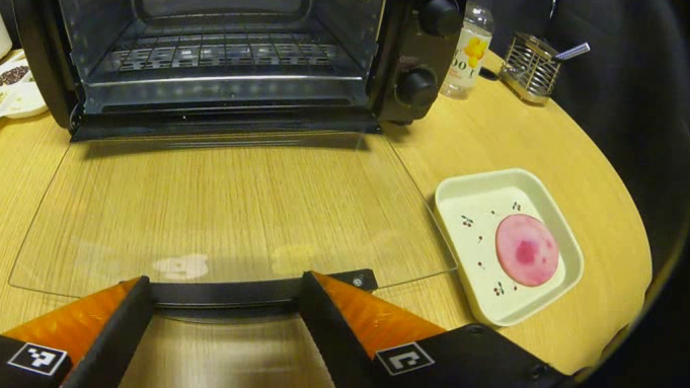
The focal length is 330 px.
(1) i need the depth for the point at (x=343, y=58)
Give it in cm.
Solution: 27.5 centimetres.
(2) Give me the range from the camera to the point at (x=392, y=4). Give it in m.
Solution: 0.192 metres.
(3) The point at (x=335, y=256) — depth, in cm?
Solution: 20.5 centimetres.
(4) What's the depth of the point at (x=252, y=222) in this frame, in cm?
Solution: 20.6 centimetres.
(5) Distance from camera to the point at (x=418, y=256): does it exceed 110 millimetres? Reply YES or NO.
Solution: YES.
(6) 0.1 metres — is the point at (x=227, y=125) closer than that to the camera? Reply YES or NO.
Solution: NO.
